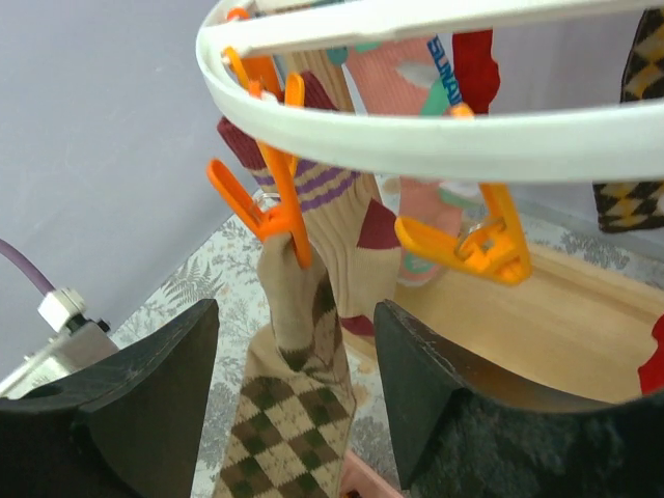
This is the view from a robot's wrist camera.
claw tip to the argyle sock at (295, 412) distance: 15.3 centimeters
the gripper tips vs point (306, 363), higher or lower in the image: higher
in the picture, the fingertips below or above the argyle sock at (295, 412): above
